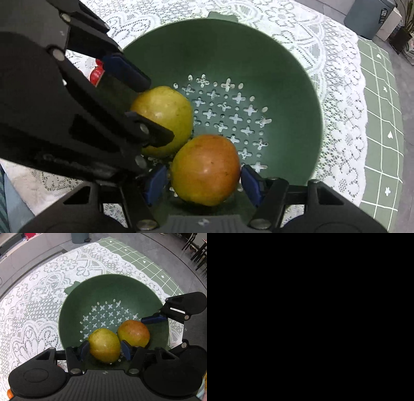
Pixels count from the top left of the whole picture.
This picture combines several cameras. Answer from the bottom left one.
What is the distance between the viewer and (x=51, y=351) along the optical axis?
8.5 centimetres

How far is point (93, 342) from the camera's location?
0.154 metres

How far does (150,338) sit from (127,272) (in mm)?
228

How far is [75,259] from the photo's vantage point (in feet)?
1.045

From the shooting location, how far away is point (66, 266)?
0.997ft

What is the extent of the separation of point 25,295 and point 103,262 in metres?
0.295

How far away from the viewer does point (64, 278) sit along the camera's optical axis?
0.927 feet

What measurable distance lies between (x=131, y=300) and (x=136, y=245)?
1403 mm

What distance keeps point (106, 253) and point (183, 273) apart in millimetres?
1415

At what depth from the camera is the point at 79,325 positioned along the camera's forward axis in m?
0.213

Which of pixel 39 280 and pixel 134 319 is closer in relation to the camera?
pixel 134 319

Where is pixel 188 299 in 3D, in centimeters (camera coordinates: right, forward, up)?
(12.7, 10.7, 2.7)

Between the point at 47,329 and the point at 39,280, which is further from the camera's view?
the point at 39,280

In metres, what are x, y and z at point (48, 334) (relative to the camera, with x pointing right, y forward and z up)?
(-0.139, 0.218, -0.044)

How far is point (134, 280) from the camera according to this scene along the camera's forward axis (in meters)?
0.191

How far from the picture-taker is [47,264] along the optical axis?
0.309 meters

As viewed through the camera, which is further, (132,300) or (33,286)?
(33,286)
